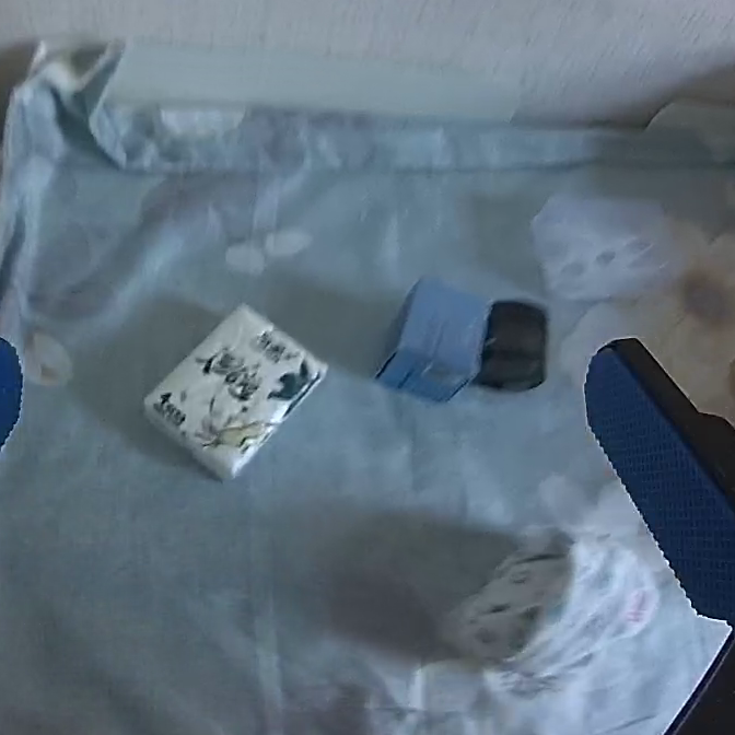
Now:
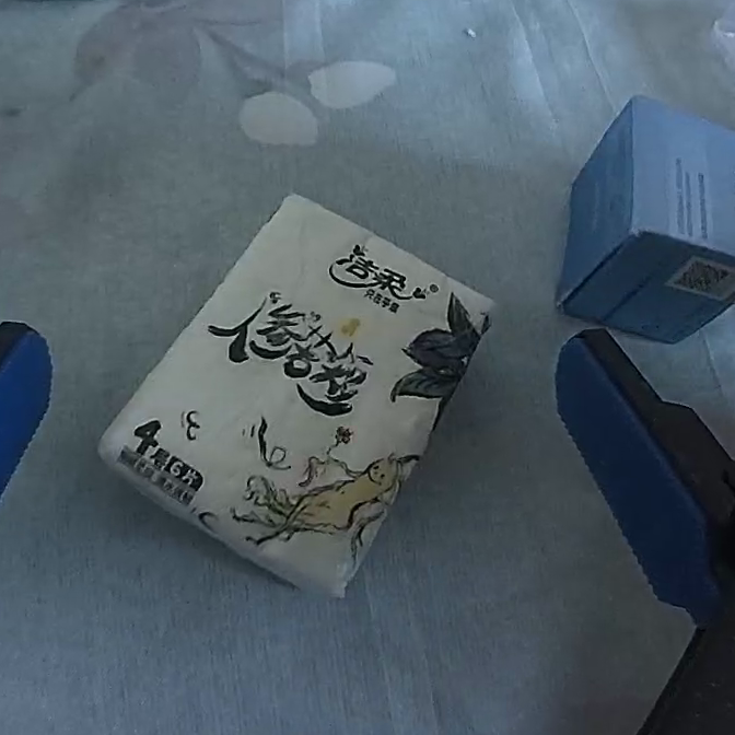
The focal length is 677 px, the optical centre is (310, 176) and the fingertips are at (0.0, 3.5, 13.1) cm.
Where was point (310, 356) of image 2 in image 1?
[236, 375]
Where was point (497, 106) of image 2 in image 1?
[366, 263]
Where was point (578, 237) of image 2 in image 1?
[386, 340]
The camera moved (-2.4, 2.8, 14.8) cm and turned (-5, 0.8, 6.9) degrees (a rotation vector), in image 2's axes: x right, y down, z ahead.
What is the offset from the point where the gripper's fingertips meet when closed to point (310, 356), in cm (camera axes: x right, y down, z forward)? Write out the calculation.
In image 1: (236, 375)
Lens distortion: too large to triangulate
Depth ≈ 11.2 cm
Right of the camera = (x − centre x) × depth / focal length = (310 − 310) × 11.2 / 677 = 0.0 cm
Down from the camera = (y − centre y) × depth / focal length = (356 − 176) × 11.2 / 677 = 3.0 cm
Offset = (right, down, depth) − fingertips = (0.0, 3.0, 11.2) − (0.0, 3.5, 13.1) = (0.0, -0.5, -1.9) cm
Would the fingertips close on that exact spot? yes
